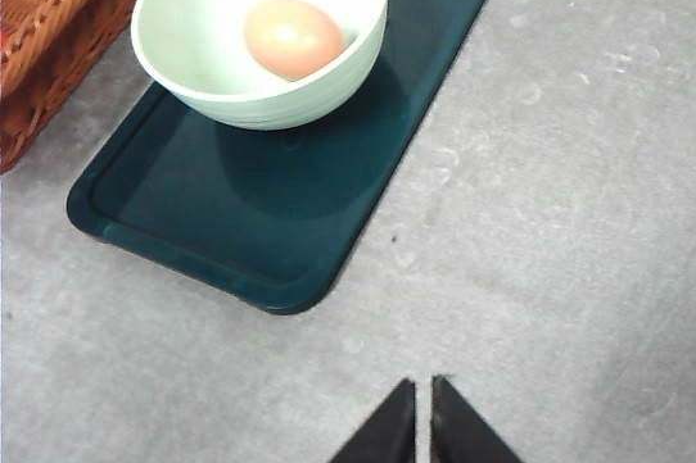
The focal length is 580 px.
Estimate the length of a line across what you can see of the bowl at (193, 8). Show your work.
True span ≈ 12.3 cm
Edge pixels: (132, 40), (382, 40)
Apparent span = 382 - 132 = 250 px
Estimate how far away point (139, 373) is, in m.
0.284
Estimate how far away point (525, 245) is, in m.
0.292
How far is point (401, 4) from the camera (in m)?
0.367
